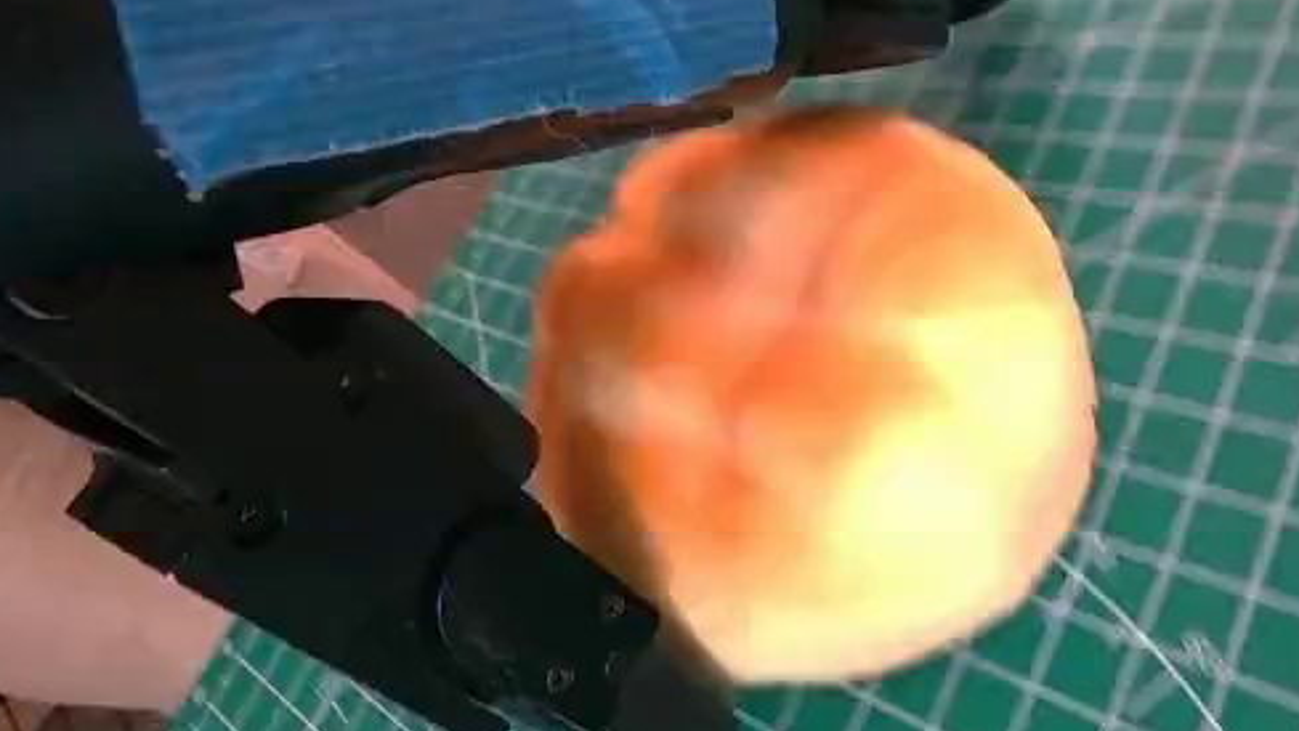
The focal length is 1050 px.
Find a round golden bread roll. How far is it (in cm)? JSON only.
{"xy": [816, 394], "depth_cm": 11.2}
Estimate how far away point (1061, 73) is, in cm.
16.9
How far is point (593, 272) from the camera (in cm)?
13.3
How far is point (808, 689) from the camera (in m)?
0.137
